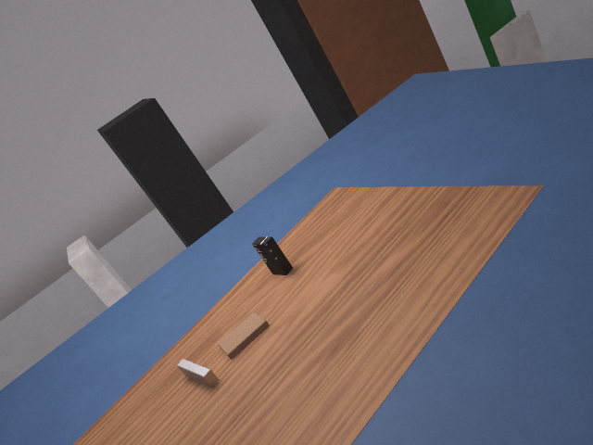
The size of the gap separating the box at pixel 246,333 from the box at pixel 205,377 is 1.0 inches.
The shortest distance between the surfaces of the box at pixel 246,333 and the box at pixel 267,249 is 2.8 inches.
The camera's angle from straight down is 66 deg.
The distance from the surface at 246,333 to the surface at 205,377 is 2.7 inches.
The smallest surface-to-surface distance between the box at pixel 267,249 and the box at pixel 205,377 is 6.3 inches.
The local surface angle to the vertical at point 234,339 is 90 deg.
